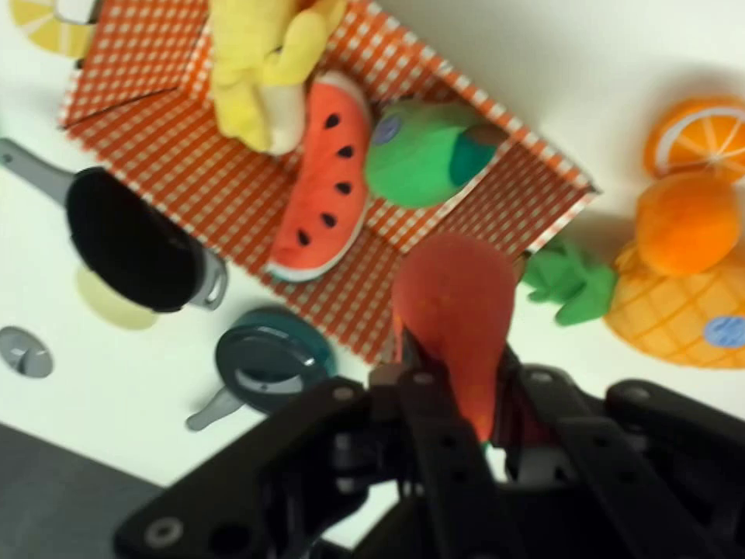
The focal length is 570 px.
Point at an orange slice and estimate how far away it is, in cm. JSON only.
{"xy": [708, 144], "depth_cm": 30.6}
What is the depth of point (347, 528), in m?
0.667
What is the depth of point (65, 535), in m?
1.168
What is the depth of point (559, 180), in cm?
30.8
